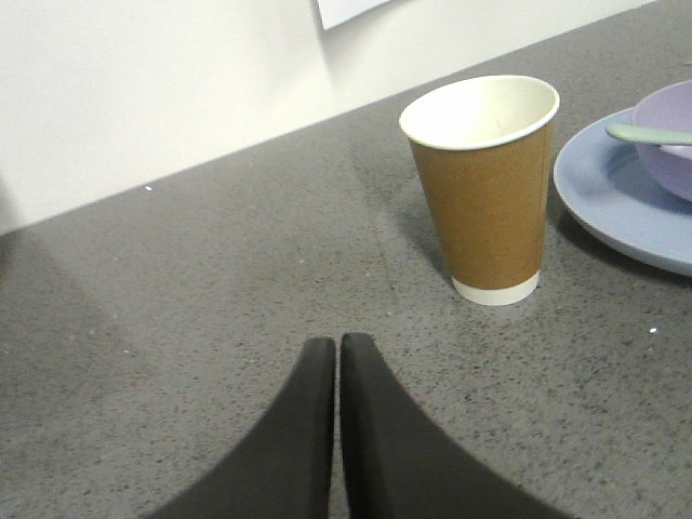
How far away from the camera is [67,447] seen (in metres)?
0.355

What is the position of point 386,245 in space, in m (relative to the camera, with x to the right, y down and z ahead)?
(0.045, 0.007, 0.433)

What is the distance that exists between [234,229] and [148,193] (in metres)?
0.179

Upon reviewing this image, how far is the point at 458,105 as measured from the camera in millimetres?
347

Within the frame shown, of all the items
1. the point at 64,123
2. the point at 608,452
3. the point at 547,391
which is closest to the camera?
the point at 608,452

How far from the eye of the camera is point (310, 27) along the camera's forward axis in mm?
634

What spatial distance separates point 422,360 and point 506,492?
0.271m

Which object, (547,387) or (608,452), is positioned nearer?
(608,452)

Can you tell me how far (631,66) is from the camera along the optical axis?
56.3 centimetres

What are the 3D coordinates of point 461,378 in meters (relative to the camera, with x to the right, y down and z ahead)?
(0.075, 0.082, 0.311)

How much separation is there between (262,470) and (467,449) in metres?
0.234

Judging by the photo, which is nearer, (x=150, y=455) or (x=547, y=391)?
(x=547, y=391)

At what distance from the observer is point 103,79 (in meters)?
0.602

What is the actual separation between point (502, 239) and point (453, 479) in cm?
27.2

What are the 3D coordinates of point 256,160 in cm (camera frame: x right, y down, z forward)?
(-8.8, -9.2, 63.3)

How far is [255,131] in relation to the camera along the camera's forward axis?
682mm

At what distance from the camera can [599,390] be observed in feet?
0.926

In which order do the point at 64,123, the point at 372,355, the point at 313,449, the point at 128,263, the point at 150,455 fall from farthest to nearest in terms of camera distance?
the point at 64,123, the point at 128,263, the point at 150,455, the point at 372,355, the point at 313,449

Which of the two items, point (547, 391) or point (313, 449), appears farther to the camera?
point (547, 391)

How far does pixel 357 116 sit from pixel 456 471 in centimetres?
61.6

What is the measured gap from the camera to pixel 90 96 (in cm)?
60.8

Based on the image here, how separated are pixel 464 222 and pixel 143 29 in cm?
44.7

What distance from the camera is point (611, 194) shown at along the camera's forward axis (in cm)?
40.3
